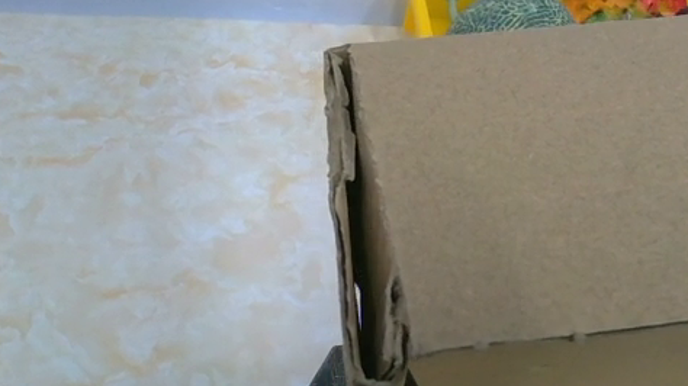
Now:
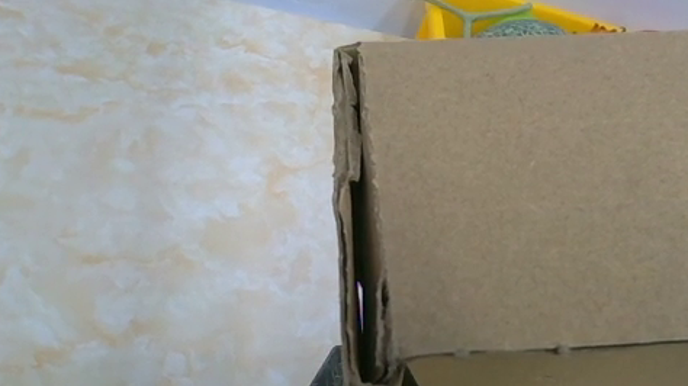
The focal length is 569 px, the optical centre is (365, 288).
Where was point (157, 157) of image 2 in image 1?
[161, 186]
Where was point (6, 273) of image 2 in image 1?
[33, 318]
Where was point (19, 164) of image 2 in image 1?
[33, 213]
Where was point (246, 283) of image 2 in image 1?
[259, 297]
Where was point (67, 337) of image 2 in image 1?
[96, 372]
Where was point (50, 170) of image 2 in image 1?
[62, 214]
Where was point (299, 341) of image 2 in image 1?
[318, 347]
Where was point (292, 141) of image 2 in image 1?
[290, 149]
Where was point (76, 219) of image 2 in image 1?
[91, 258]
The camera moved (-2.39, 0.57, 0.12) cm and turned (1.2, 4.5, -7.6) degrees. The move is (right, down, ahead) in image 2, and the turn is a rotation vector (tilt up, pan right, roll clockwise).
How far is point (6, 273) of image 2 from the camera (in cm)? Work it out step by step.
Match in image 1: (33, 318)
Lens distortion: small
Without the rotation = (33, 318) rotated by (-1.2, -4.5, 7.6) degrees = (-32, 282)
Disparity in x = -32 − 6 = -38 px
Pixels from centre = -32 − 365 = -397 px
Depth = (focal length × move right − pixels from centre × move ahead) / disparity = (569 × (-2.39) − (-397) × 0.12) / (-38) = (-1359.91 − (-47.64)) / (-38) = -1312.27 / (-38) = 34.5 cm
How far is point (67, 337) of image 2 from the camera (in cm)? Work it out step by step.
Match in image 1: (96, 372)
Lens distortion: small
Without the rotation = (96, 372) rotated by (-1.2, -4.5, 7.6) degrees = (28, 347)
Disparity in x = 28 − 67 = -39 px
Pixels from centre = 28 − 365 = -337 px
Depth = (focal length × move right − pixels from centre × move ahead) / disparity = (569 × (-2.39) − (-337) × 0.12) / (-39) = (-1359.91 − (-40.44)) / (-39) = -1319.47 / (-39) = 33.8 cm
